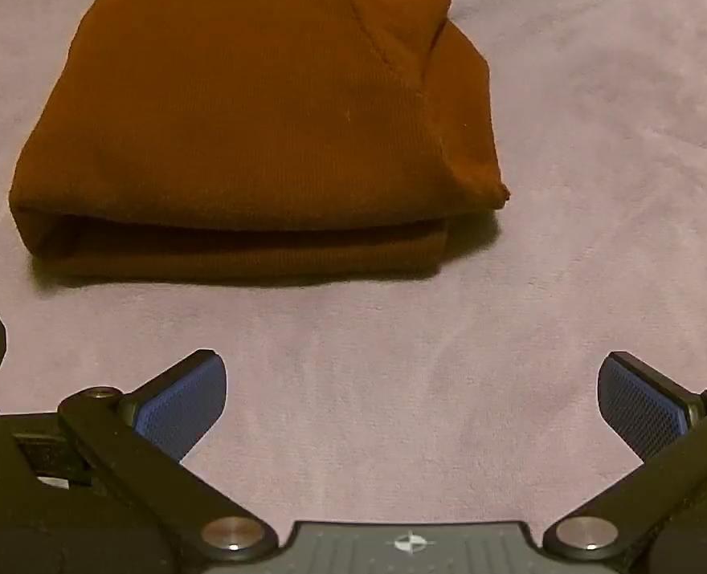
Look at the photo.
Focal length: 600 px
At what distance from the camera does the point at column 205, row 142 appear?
26.6 cm
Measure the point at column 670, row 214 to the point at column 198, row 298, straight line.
24.8 cm
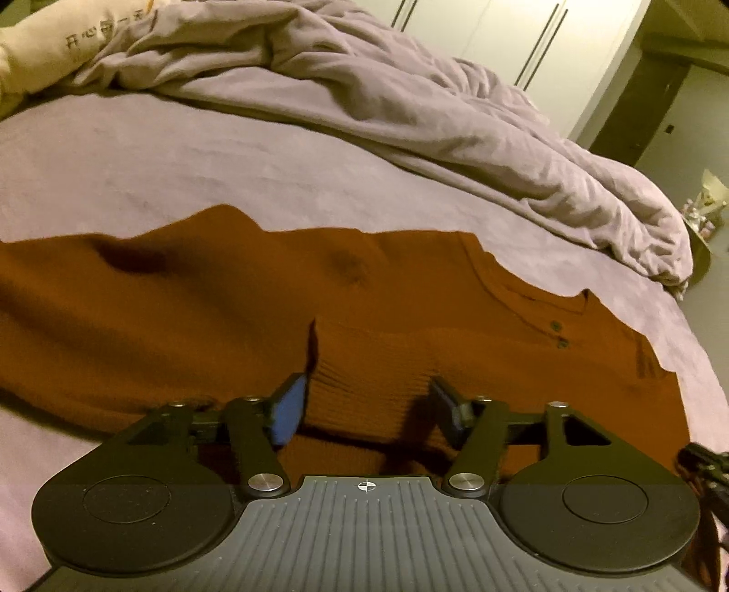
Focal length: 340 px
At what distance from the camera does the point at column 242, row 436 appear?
7.7 cm
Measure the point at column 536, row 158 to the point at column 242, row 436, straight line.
55.2 cm
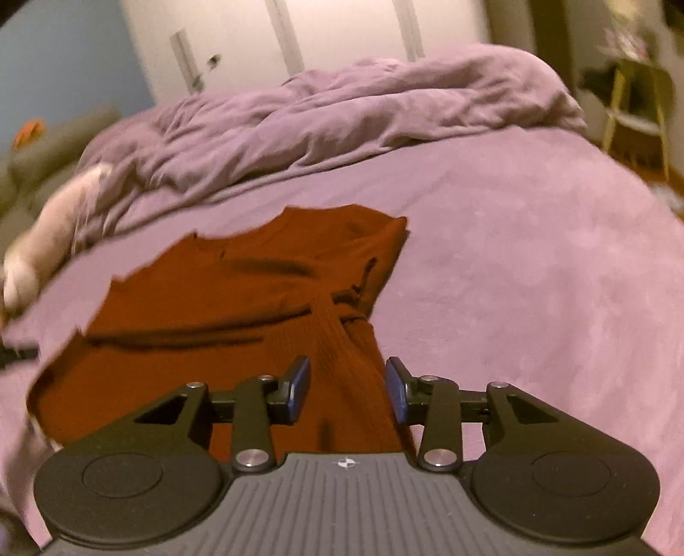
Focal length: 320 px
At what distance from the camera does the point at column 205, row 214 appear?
58.7 cm
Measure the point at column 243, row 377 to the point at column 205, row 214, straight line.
46.4 cm
